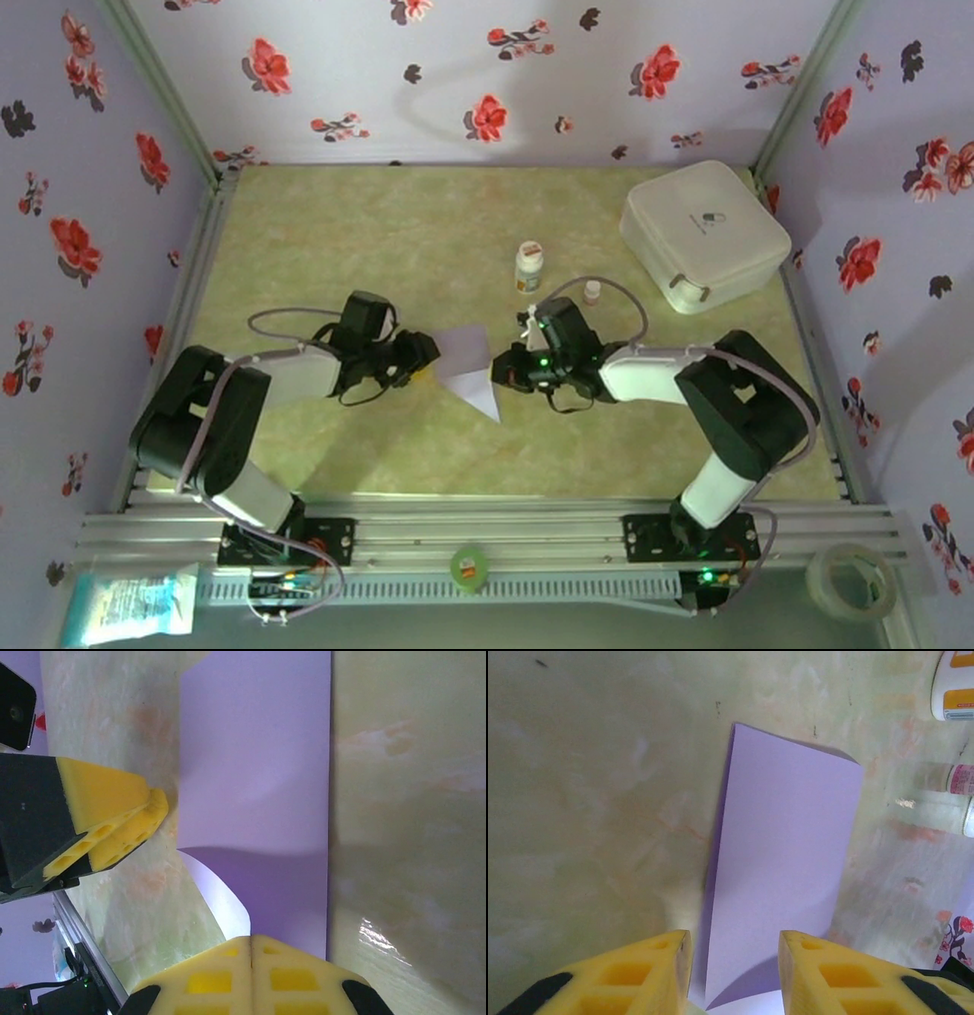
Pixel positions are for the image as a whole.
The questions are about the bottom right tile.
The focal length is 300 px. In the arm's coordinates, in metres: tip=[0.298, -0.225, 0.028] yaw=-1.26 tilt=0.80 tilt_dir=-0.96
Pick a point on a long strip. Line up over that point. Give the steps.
Long strip: at (784, 871)
Spot straight below the gripper: (702, 906)
Offset right in the image ~ 0.045 m
Offset up in the image ~ 0.000 m
Image right, in the arm's axes = (cos(yaw), sin(yaw)) = (cos(-1.26), sin(-1.26)) = (0.306, -0.952)
Image up, in the arm's axes = (-sin(yaw), cos(yaw)) = (0.952, 0.306)
Move = offset right * image right + offset up * image up = 0.045 * (0.306, -0.952) + 0.000 * (0.952, 0.306) = (0.014, -0.043) m
New position = tip + move = (0.298, -0.225) + (0.014, -0.043) = (0.312, -0.268) m
Length of the move = sqrt(0.014**2 + (-0.043)**2) = 0.045 m
Lined up before moving (within 0.02 m)? 0.045 >= 0.02, so no
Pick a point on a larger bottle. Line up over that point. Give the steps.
Larger bottle: at (955, 685)
Spot straight below the gripper: (702, 906)
Offset right in the image ~ 0.192 m
Offset up in the image ~ 0.092 m
Image right, in the arm's axes = (cos(yaw), sin(yaw)) = (cos(-1.26), sin(-1.26)) = (0.306, -0.952)
Image up, in the arm's axes = (-sin(yaw), cos(yaw)) = (0.952, 0.306)
Move = offset right * image right + offset up * image up = 0.192 * (0.306, -0.952) + 0.092 * (0.952, 0.306) = (0.146, -0.155) m
New position = tip + move = (0.298, -0.225) + (0.146, -0.155) = (0.444, -0.380) m
Length of the move = sqrt(0.146**2 + (-0.155)**2) = 0.213 m
Lined up before moving (within 0.02 m)? 0.213 >= 0.02, so no
